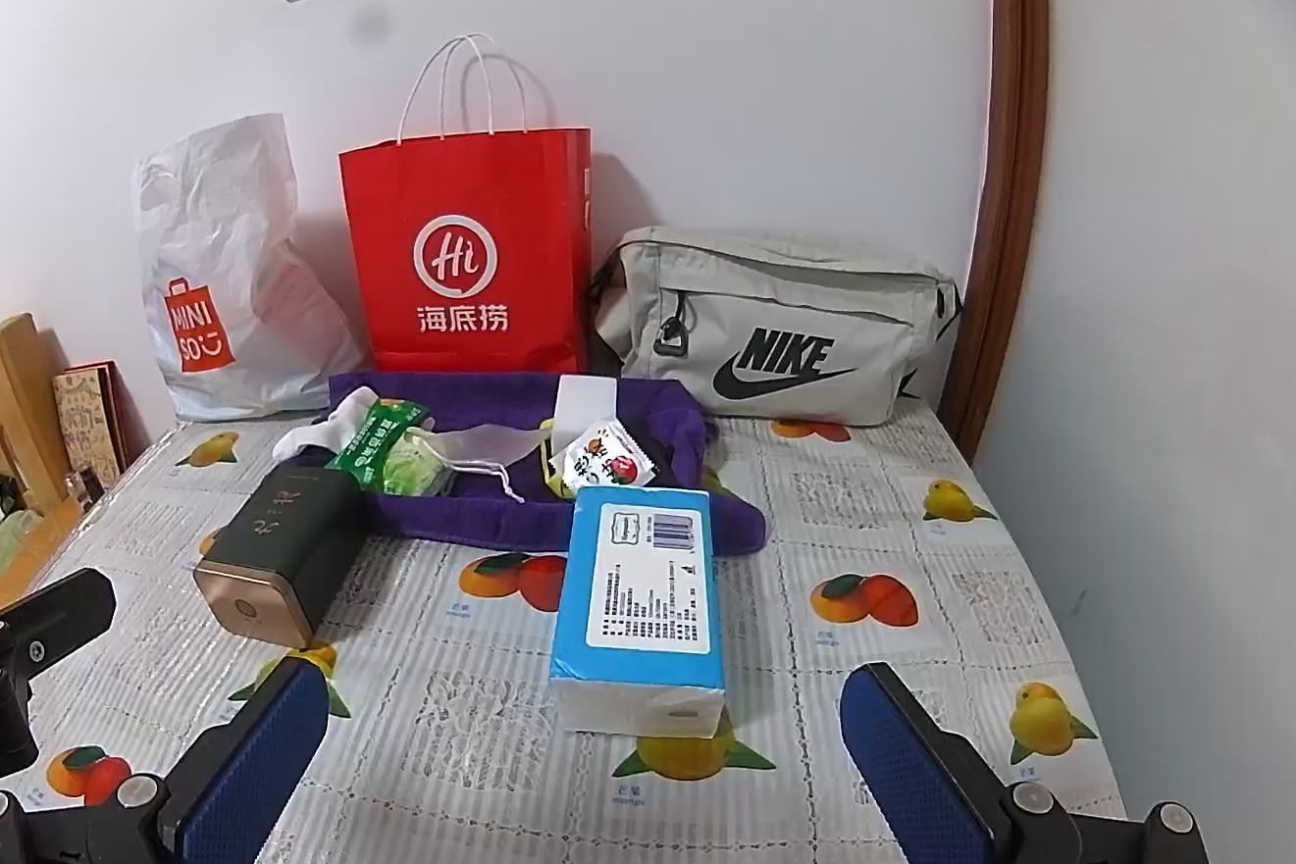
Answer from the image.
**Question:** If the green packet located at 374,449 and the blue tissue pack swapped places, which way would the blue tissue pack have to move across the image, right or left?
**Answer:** Left

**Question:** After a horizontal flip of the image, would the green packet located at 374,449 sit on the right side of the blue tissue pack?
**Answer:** Yes

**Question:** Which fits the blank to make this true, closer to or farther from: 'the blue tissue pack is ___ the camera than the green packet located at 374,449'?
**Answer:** Closer to

